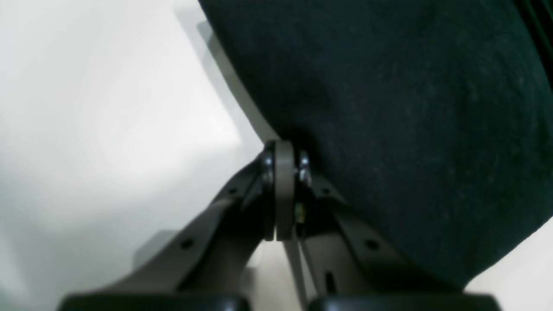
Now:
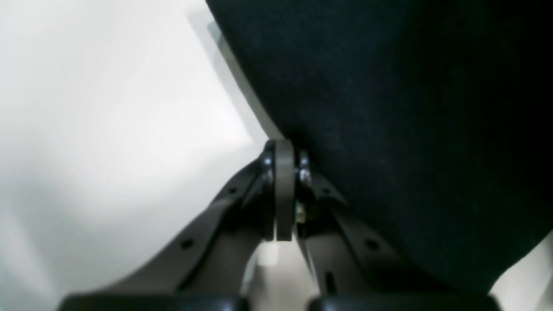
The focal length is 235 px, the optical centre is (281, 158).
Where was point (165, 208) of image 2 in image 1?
[153, 208]
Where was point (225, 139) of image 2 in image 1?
[215, 139]
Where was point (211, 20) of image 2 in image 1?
[202, 20]
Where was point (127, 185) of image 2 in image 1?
[113, 184]
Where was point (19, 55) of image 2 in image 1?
out of view
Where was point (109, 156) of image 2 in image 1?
[93, 155]
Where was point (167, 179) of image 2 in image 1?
[156, 179]
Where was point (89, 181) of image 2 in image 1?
[71, 181]
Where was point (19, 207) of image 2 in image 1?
out of view
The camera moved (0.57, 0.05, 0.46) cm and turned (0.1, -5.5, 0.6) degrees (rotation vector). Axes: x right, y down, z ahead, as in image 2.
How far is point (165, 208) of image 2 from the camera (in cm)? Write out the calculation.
Match in image 1: (153, 208)
Lens distortion: small
Corrected for the turn = (153, 208) rotated by (-0.1, 5.5, -0.6) degrees = (181, 207)
Shift in x = 181 − 165 = 16 px
Pixels from centre = 181 − 281 = -100 px
Depth = (focal length × move right − pixels from centre × move ahead) ÷ shift = (235 × 0.57 − (-100) × 0.46) ÷ 16 = (133.95 − (-46)) ÷ 16 = 179.95 ÷ 16 = 11.2 cm
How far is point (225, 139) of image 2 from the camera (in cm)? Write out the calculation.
Match in image 1: (215, 139)
Lens distortion: small
Corrected for the turn = (215, 139) rotated by (-0.1, 5.5, -0.6) degrees = (239, 140)
Shift in x = 239 − 225 = 14 px
Pixels from centre = 239 − 281 = -42 px
Depth = (focal length × move right − pixels from centre × move ahead) ÷ shift = (235 × 0.57 − (-42) × 0.46) ÷ 14 = (133.95 − (-19.32)) ÷ 14 = 153.27 ÷ 14 = 10.9 cm
